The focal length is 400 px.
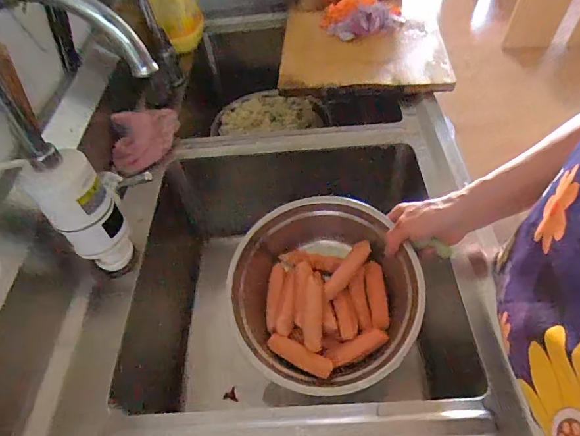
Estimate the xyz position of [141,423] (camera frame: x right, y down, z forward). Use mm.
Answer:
(-159, 220, 428)

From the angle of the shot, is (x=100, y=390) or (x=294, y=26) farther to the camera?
(x=294, y=26)

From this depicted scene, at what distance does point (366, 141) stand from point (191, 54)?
1.871 feet

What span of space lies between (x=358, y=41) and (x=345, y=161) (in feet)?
1.227

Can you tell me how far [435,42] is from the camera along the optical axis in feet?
2.728

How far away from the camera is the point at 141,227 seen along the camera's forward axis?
2.018ft

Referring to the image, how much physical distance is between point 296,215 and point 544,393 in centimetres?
35.4

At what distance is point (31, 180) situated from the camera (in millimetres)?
407

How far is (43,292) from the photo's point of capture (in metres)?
0.553

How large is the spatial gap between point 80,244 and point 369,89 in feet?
1.776

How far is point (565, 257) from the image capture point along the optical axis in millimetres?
269

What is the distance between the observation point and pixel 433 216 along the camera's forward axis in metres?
0.476

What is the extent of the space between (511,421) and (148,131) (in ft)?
2.201

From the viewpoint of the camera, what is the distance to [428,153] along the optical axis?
656 mm

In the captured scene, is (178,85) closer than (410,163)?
No

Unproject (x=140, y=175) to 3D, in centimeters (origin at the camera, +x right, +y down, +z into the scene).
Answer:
(-24.9, -7.1, 66.3)

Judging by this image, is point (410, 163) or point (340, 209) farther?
point (410, 163)

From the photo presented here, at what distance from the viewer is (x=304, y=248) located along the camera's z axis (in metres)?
0.583

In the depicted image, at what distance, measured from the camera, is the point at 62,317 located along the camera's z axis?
57.7 cm

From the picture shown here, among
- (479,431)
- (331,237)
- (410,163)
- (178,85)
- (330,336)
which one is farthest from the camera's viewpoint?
(178,85)

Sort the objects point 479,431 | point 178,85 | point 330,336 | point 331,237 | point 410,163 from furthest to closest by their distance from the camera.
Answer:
point 178,85 > point 410,163 > point 331,237 > point 330,336 > point 479,431

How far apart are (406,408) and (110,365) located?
455 millimetres

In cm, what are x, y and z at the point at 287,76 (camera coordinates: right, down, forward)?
(-0.7, -31.2, 87.6)
